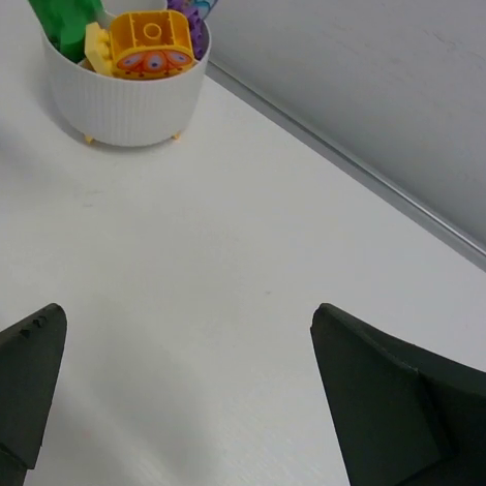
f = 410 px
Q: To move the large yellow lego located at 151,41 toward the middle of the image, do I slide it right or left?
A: Right
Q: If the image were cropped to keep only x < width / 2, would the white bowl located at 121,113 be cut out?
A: No
